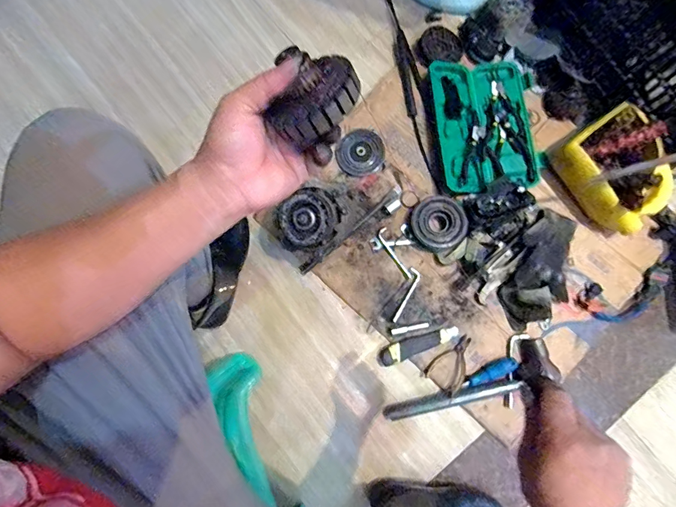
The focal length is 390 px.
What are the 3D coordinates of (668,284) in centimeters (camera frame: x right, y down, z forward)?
(67.0, 6.4, 78.5)

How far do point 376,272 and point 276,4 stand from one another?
719 mm

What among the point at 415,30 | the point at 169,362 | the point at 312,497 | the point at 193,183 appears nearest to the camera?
the point at 193,183

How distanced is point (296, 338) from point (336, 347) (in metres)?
0.084

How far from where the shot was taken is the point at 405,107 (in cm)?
86.5

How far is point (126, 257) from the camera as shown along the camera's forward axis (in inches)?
11.81

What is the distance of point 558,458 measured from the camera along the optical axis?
0.988 ft

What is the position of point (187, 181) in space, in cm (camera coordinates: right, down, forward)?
(-11.6, -5.5, 29.8)

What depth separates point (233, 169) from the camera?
296mm

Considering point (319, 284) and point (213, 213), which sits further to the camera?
point (319, 284)

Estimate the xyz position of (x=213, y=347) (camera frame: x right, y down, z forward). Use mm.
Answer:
(-250, 189, 777)

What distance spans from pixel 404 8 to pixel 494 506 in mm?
1092

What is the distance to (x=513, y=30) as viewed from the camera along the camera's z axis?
34.28 inches

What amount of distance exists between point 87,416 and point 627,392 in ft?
3.001

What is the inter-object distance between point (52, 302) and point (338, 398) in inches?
23.23

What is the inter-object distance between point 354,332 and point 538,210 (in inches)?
18.35

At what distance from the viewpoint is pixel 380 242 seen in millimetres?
815

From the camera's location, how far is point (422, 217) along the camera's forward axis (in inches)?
31.56

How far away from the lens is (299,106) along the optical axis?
0.966ft

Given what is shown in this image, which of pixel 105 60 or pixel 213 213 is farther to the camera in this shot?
pixel 105 60

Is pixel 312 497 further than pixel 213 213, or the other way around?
pixel 312 497

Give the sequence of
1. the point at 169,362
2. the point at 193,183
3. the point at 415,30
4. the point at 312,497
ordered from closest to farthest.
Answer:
the point at 193,183, the point at 169,362, the point at 312,497, the point at 415,30

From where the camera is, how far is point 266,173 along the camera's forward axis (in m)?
0.313
